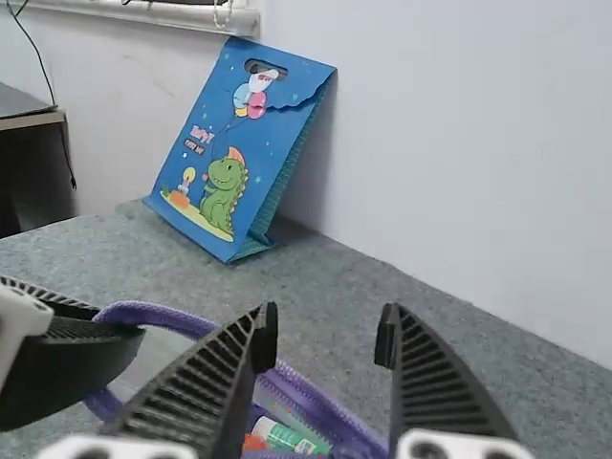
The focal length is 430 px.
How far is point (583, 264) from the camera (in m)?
0.40
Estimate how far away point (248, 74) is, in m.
0.58
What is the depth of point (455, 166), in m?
0.46
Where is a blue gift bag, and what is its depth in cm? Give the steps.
Pixel: (244, 143)
Opposite edges: (200, 246), (272, 48)
Span in the image = sqrt((272 - 200)**2 + (246 - 48)**2) = 211 px
True span ~ 27.5 cm
Distance = focal length * true span / span in the image = 430 * 27.5 / 211 = 56.0 cm
